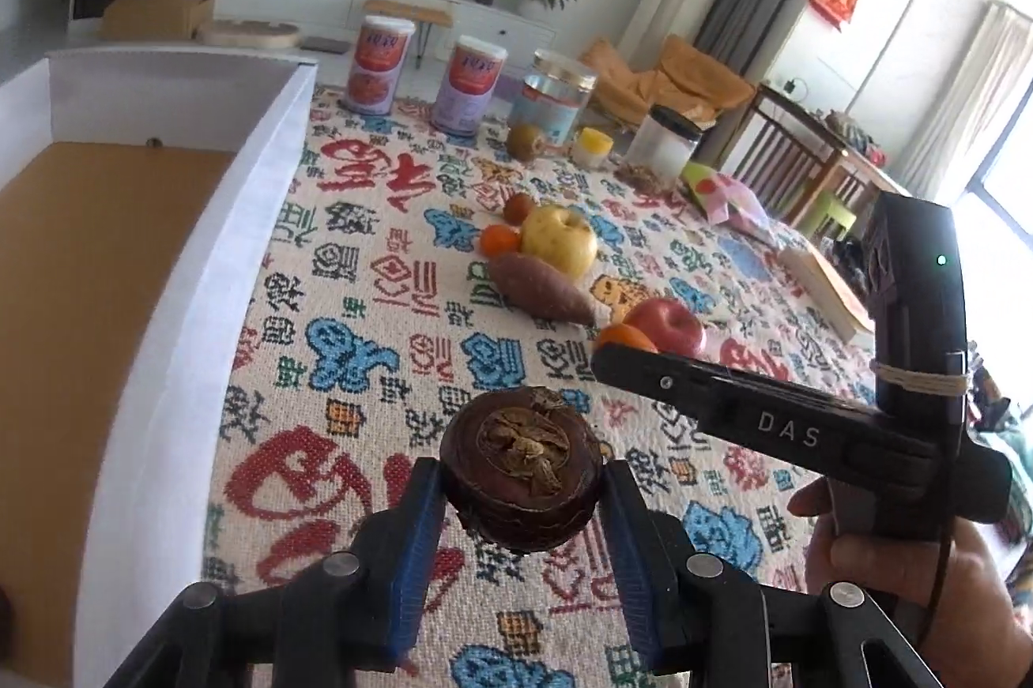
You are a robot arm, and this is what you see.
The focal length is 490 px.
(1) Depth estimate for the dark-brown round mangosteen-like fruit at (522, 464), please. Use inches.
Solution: 4.4 in
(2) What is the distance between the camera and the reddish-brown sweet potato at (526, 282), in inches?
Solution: 14.1 in
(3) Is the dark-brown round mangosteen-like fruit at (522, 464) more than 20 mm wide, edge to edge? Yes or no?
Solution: yes
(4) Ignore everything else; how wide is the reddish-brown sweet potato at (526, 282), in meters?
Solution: 0.039 m
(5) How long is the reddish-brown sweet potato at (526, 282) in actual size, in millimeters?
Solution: 92 mm
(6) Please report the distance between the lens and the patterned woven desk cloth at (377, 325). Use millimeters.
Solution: 315 mm
